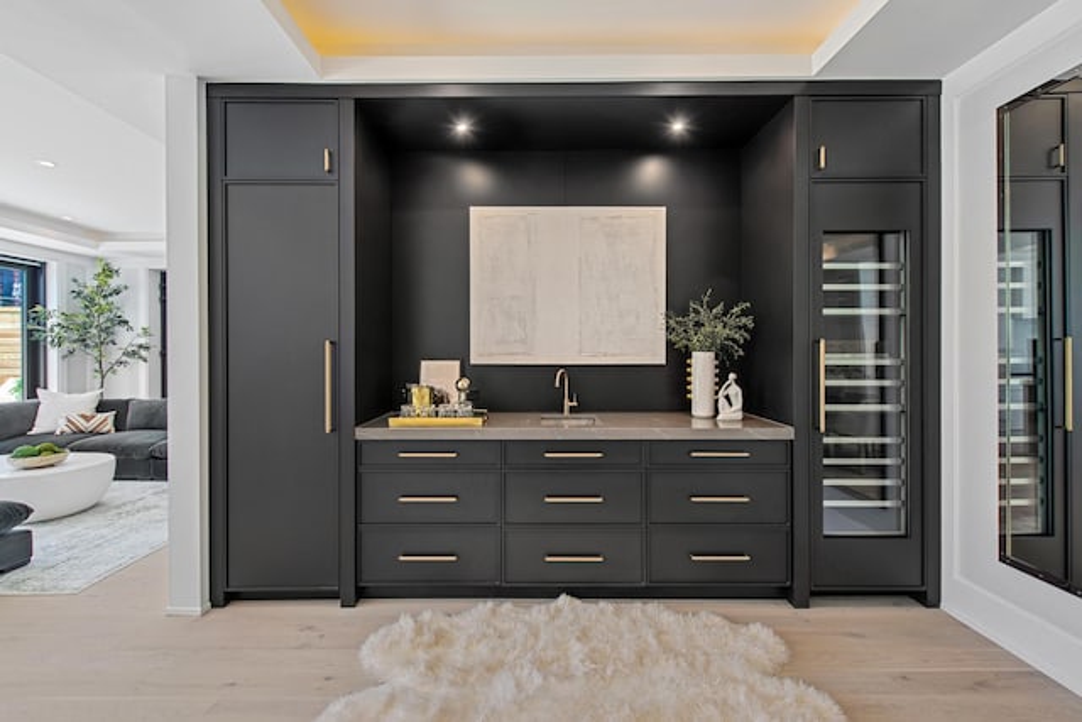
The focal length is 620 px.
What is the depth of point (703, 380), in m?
3.41
